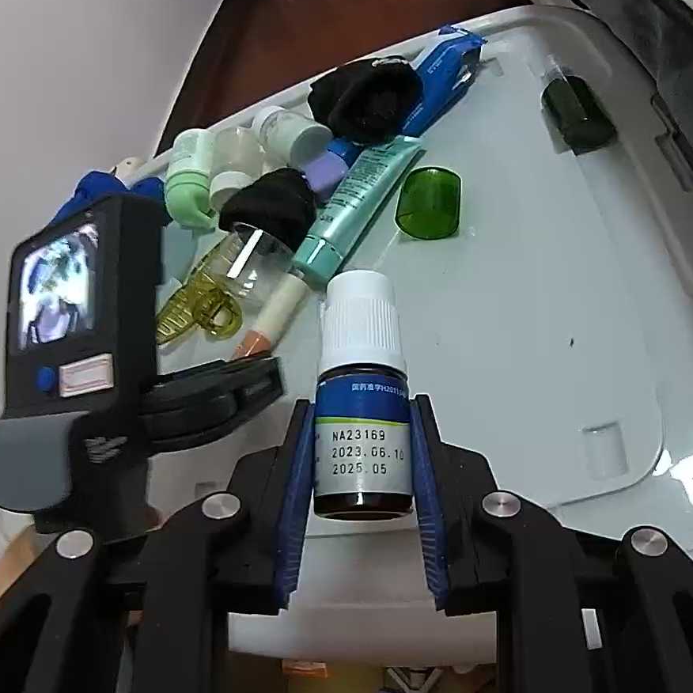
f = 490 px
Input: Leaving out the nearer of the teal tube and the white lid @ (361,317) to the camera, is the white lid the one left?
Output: No.
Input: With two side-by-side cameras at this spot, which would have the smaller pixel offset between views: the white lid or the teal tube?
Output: The teal tube.
